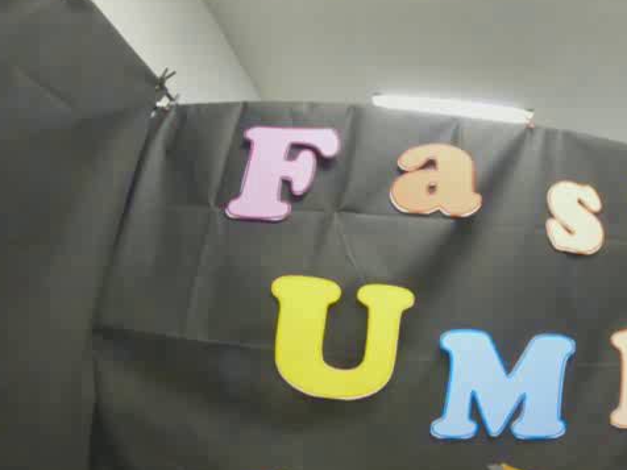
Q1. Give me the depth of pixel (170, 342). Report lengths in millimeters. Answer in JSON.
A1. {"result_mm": 521}

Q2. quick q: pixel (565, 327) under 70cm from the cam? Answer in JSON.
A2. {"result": true}

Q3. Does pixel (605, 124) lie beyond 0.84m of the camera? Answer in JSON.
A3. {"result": true}

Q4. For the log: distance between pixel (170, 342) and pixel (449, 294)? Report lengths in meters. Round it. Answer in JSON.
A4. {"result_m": 0.37}

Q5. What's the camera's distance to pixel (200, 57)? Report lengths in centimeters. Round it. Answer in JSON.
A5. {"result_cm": 122}

